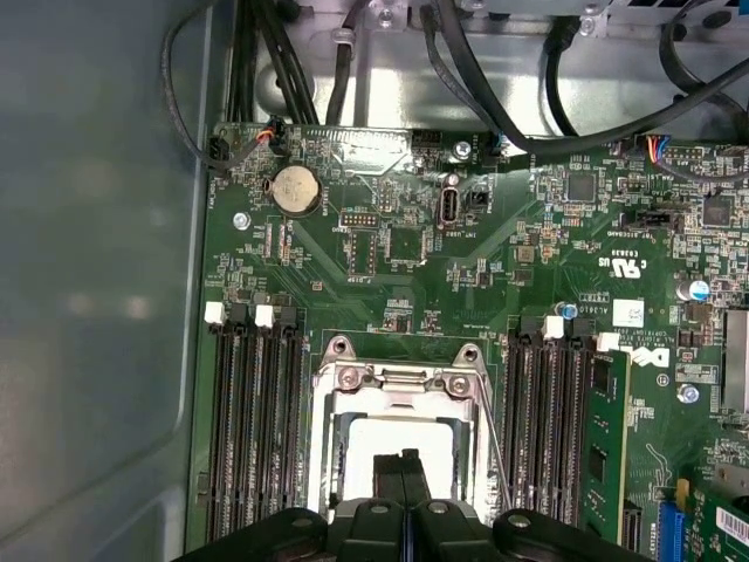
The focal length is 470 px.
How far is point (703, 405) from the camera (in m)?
0.194
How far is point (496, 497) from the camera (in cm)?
19.4
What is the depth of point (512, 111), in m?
0.215
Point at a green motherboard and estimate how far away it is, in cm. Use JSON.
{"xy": [412, 245], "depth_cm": 20.1}
